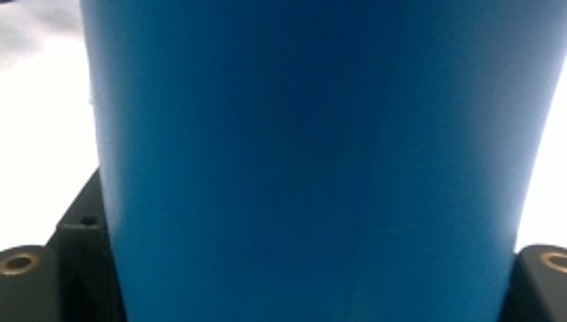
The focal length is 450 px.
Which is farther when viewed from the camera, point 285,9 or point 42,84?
point 42,84

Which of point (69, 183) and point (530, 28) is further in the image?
point (69, 183)

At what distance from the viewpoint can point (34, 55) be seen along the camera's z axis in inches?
13.24

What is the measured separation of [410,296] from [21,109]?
0.291 meters

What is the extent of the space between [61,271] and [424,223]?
56 mm

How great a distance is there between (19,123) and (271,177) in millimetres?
270

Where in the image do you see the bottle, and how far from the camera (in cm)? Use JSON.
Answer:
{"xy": [343, 115], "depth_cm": 4.7}

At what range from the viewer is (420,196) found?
53 millimetres

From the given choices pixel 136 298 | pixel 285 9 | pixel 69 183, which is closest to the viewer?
pixel 285 9

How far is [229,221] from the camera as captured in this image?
0.053 m

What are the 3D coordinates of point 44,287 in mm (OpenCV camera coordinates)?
(-36, 19, 64)

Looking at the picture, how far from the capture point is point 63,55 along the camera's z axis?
1.104 feet

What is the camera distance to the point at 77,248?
7.3cm

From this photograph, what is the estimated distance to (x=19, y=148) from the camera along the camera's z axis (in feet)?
0.798

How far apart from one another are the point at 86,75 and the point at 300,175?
0.306 metres

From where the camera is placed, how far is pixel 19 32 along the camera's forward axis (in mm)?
373

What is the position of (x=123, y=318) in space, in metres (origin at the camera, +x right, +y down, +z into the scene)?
(-0.028, 0.027, 0.075)

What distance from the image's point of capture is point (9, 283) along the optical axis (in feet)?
0.209
